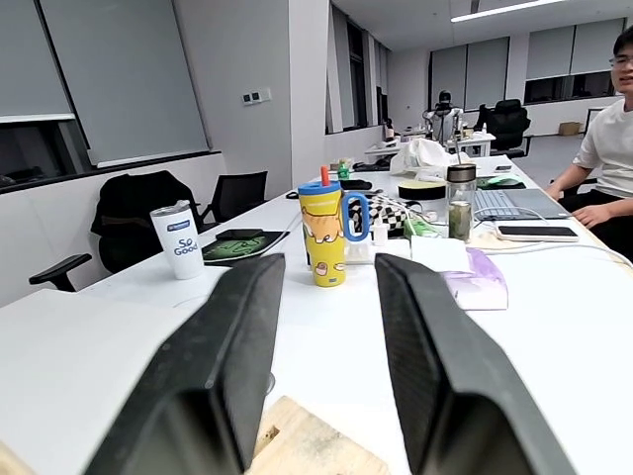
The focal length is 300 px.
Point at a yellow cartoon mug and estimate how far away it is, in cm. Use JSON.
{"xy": [323, 203], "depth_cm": 54.9}
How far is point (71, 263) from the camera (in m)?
1.248
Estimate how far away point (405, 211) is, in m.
0.794
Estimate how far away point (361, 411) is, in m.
0.341
